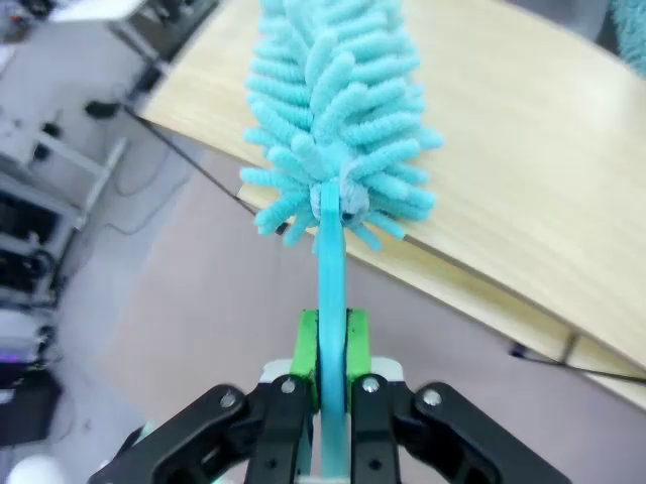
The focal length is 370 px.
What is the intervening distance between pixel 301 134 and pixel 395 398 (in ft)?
0.35

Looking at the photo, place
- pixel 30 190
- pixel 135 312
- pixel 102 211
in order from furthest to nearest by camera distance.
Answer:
1. pixel 102 211
2. pixel 30 190
3. pixel 135 312

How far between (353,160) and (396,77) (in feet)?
0.14

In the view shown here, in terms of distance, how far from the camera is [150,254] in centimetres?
60.0

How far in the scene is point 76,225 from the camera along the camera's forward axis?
5.520 ft

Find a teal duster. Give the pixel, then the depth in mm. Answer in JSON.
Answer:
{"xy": [338, 130], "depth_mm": 145}

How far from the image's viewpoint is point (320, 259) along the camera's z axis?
135mm

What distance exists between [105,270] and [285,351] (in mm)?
1570

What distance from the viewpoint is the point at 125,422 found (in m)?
1.47

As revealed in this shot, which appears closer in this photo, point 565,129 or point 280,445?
point 280,445

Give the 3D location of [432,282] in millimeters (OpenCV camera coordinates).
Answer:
(108, 34, 347)

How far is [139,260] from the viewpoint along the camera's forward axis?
5.341 ft

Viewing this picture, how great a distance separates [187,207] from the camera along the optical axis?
605 millimetres

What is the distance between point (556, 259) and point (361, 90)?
0.423 ft

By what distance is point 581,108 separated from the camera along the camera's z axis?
17.3cm

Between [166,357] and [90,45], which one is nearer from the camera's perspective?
[166,357]

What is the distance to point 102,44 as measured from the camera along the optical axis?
2.15 meters

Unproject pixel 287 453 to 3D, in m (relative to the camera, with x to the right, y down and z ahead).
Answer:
(-0.009, 0.050, 0.078)
